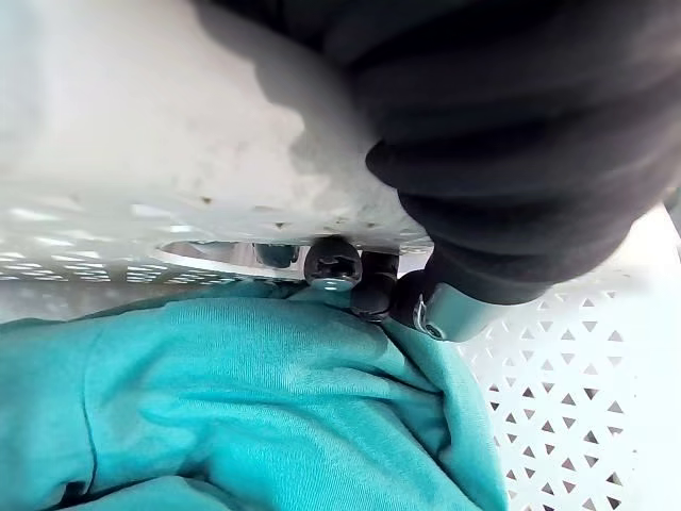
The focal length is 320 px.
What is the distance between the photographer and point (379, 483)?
0.097 metres

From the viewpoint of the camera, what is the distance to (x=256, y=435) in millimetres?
99

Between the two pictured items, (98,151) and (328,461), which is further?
(328,461)

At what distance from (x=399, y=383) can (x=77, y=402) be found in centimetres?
10.3

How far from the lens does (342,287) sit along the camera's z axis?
8.8cm

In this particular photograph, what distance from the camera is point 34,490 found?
0.303 feet

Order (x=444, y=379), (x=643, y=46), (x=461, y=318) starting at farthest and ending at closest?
(x=444, y=379)
(x=461, y=318)
(x=643, y=46)

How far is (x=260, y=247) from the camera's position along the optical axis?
0.333 ft

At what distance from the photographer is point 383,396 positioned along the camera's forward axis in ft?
0.357

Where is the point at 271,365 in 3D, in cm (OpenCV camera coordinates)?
(-2.3, 3.0, 9.7)

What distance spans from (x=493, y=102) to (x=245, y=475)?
0.116 meters

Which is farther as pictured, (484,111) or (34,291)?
(34,291)

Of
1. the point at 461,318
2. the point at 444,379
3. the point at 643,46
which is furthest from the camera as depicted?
the point at 444,379

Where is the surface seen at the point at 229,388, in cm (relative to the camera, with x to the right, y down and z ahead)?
(-3.7, 3.8, 10.0)

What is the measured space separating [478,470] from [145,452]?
110 mm

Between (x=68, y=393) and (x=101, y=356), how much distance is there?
0.048 feet

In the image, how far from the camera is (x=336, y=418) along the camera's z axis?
10.2 centimetres

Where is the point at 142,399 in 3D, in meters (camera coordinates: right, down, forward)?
(-0.064, 0.041, 0.100)

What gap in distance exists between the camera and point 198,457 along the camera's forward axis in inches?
4.10

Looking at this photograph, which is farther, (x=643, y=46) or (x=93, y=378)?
(x=93, y=378)

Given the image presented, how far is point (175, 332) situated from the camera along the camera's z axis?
101 mm

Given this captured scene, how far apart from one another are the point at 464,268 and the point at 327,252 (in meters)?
0.035

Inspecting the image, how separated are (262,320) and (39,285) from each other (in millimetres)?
132
